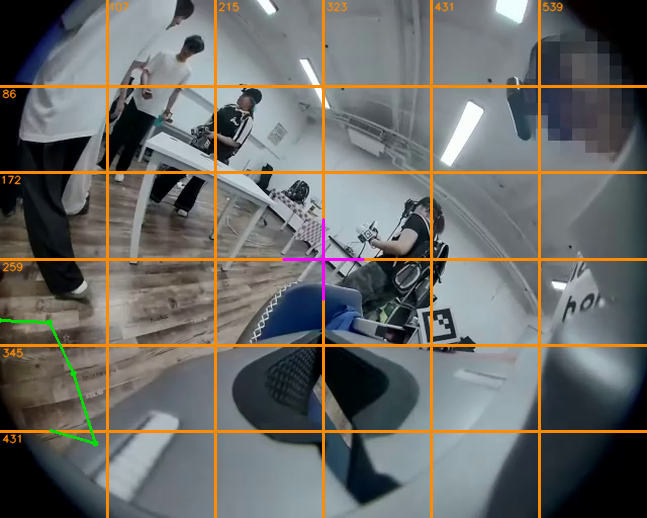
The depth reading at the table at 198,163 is 63 centimeters.
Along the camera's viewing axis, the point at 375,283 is 92 centimeters out.
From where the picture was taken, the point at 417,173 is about 252 centimeters away.
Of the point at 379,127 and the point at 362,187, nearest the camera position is the point at 379,127.
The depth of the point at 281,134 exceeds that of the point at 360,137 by 72 centimeters.
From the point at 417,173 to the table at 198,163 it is 342 centimeters.
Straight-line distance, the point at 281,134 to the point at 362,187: 275 centimeters.
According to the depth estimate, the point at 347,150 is 352 centimeters from the camera.
